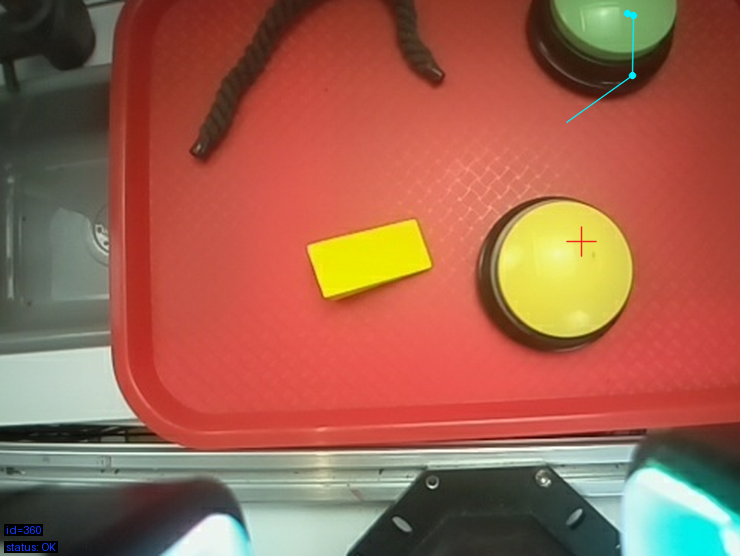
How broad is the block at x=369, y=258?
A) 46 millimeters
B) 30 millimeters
B)
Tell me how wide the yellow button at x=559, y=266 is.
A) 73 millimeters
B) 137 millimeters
A)
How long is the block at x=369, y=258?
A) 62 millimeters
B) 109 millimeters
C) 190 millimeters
A)
